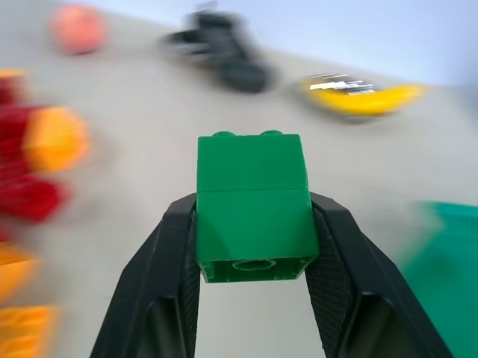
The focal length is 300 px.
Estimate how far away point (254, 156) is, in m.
0.092
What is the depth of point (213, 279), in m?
0.096
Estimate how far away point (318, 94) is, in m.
0.454
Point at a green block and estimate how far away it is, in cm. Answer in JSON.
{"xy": [252, 217], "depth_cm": 8.2}
